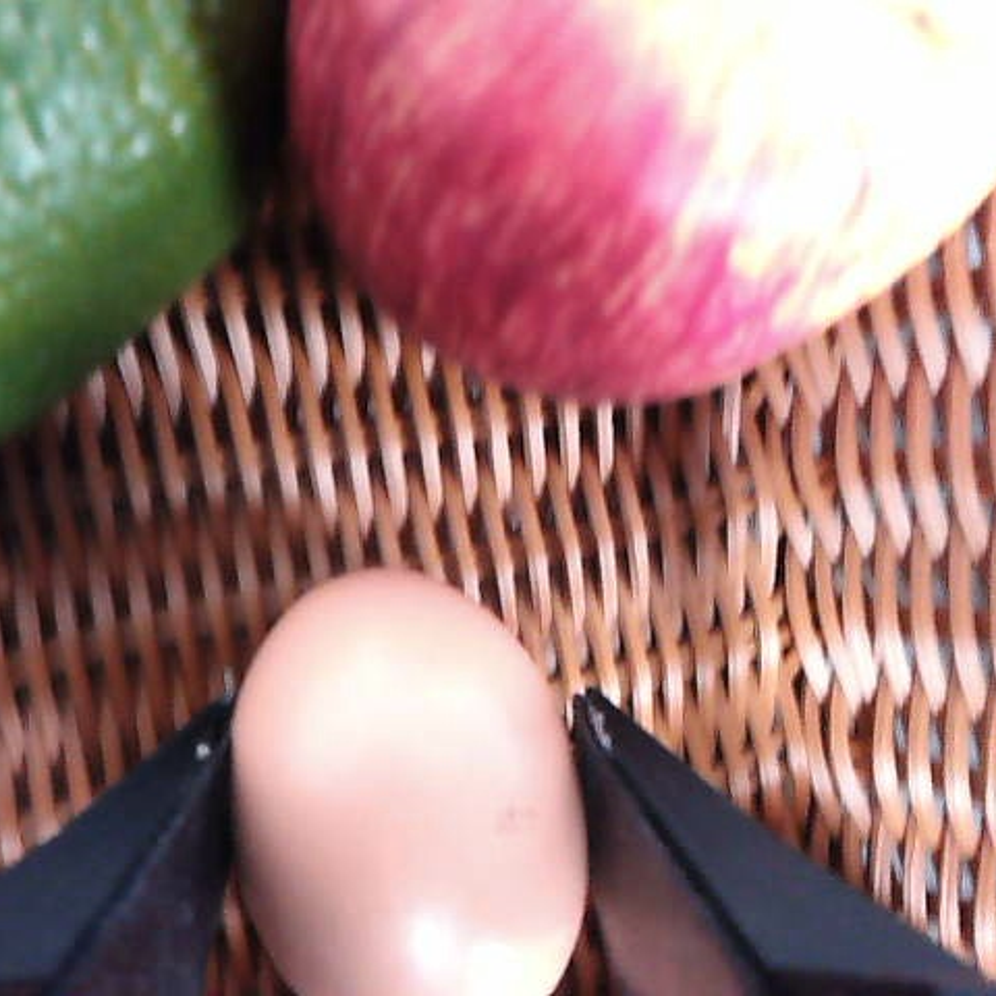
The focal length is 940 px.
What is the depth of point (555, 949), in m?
0.100
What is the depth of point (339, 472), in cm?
13.9
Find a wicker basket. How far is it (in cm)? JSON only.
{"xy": [411, 478], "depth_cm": 13.9}
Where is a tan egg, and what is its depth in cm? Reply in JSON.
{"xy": [407, 789], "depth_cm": 9.6}
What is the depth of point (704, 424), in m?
0.143
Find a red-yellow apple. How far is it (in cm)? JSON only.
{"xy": [660, 189], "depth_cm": 7.2}
